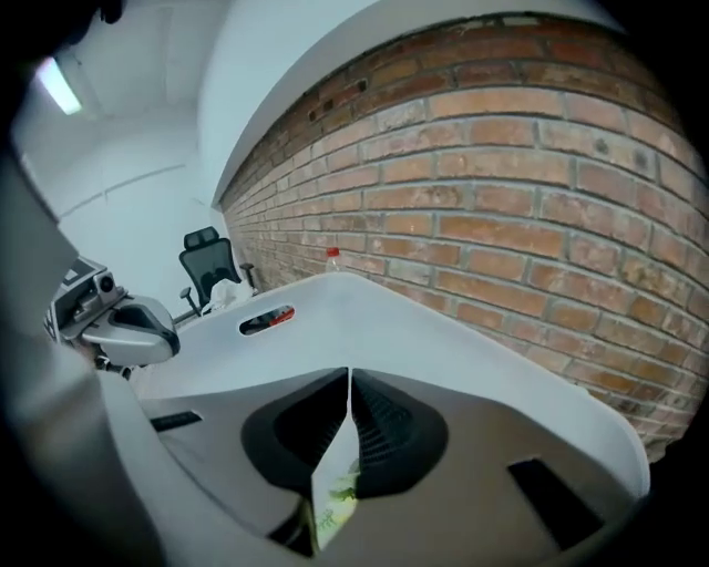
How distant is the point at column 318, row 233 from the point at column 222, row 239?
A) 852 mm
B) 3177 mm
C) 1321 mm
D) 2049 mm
C)
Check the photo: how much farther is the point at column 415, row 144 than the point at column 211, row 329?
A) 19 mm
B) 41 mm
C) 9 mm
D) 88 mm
D)
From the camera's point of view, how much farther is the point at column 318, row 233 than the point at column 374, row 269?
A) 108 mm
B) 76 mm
A)
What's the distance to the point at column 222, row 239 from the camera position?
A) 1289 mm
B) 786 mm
A)
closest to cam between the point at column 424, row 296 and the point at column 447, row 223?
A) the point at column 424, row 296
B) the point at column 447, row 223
B)
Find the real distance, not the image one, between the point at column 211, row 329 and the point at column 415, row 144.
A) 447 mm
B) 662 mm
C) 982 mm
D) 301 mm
A)
